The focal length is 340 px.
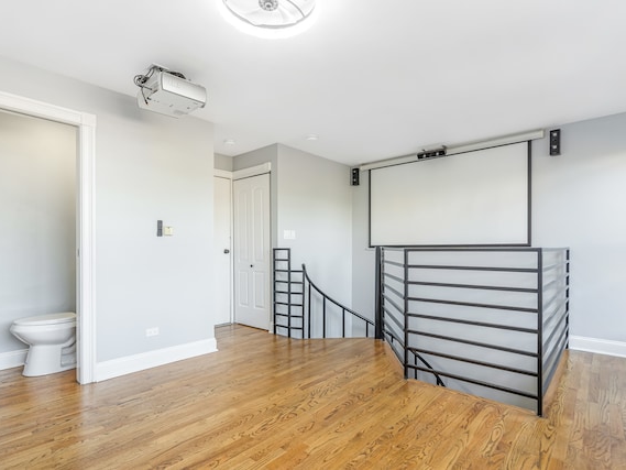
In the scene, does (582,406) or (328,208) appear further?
(328,208)

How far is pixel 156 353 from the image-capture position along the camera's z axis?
308cm

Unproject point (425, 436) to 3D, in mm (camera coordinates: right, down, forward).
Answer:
(647, 1162, 1944)

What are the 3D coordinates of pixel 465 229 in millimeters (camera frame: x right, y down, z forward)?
(1986, -73, 4381)

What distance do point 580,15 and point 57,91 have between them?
3578 millimetres

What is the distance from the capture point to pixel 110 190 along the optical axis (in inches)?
111

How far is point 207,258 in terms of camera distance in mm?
3518

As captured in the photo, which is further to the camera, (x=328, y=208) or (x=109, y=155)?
(x=328, y=208)

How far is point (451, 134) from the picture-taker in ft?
13.2

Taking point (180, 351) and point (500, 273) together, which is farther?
point (500, 273)

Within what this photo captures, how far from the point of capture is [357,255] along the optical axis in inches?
216

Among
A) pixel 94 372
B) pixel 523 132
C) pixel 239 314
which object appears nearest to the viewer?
pixel 94 372

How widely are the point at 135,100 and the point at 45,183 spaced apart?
4.32 ft

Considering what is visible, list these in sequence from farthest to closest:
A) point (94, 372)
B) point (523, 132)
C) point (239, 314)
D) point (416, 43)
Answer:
point (239, 314), point (523, 132), point (94, 372), point (416, 43)

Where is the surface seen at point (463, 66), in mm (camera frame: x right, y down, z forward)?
(1124, -1258, 2515)

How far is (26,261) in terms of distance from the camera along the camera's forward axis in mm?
3187

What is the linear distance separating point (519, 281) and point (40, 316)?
5057 millimetres

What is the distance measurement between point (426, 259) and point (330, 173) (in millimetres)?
1905

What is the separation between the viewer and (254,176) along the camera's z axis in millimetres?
4634

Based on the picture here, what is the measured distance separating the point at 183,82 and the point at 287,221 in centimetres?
229

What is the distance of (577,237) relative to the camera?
11.8ft

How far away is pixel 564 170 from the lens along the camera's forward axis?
3.67m

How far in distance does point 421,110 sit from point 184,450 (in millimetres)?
3344
